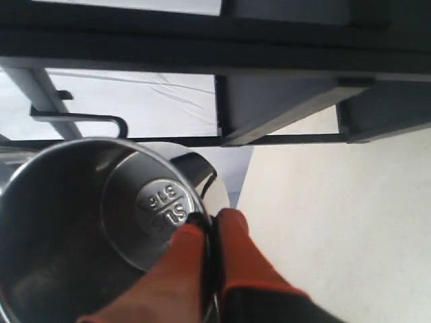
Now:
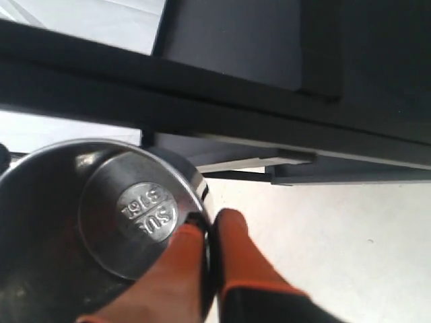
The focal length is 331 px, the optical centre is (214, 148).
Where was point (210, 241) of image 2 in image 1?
on the gripper
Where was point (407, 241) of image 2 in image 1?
out of view
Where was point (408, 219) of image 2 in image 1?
out of view
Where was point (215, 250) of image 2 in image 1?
on the gripper
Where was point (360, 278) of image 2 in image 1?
out of view
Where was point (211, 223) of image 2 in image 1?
on the gripper
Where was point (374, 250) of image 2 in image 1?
out of view
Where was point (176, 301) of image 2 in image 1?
on the gripper
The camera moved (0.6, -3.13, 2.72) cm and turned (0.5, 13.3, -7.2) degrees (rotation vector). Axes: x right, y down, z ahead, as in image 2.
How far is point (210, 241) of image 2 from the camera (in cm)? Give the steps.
Same point in image 1: it moves with the camera, so can't triangulate
Depth ≈ 10.7 cm
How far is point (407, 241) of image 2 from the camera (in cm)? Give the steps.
Same point in image 1: out of view, so can't triangulate
Depth ≈ 26.0 cm
